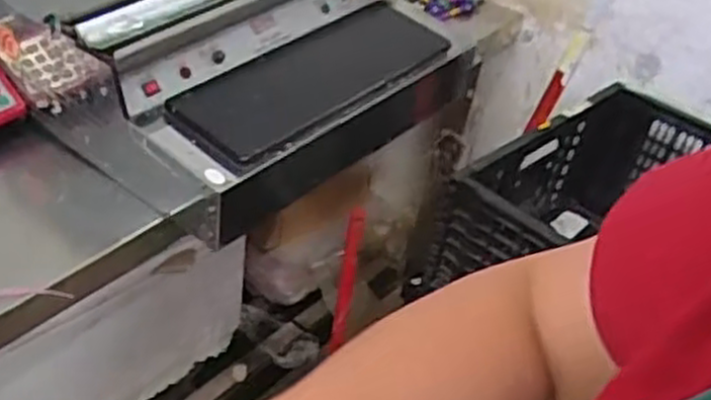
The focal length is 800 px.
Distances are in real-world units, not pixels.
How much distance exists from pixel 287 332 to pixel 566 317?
113.5 centimetres

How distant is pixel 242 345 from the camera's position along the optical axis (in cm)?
147.1

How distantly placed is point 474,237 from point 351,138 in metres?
0.213

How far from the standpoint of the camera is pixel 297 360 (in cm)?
147.1

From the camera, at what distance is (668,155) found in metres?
1.101

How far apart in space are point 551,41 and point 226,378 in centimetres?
76.4

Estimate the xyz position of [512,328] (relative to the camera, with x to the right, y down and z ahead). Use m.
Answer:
(0.072, 0.061, 0.389)

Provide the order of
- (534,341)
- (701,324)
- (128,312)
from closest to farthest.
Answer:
(701,324) → (534,341) → (128,312)

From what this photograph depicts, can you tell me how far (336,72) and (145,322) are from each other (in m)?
0.536

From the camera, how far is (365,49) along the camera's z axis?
964mm

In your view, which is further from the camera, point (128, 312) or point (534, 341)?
point (128, 312)

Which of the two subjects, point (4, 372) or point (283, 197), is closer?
point (283, 197)

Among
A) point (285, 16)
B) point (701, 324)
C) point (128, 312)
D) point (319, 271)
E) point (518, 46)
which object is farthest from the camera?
point (319, 271)

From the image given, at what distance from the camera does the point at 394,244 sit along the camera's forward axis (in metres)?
1.682

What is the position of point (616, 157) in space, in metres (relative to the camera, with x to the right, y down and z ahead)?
(0.409, -0.062, 1.389)

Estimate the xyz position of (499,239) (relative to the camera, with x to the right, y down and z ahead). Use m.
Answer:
(0.177, 0.053, 1.062)

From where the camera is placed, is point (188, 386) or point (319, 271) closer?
point (188, 386)

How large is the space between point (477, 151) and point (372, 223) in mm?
295

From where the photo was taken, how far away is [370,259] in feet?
5.520

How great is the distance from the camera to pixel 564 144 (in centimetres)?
119.0

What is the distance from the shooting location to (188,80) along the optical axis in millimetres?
878

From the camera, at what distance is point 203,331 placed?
1.378 m

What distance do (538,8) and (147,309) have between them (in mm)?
735
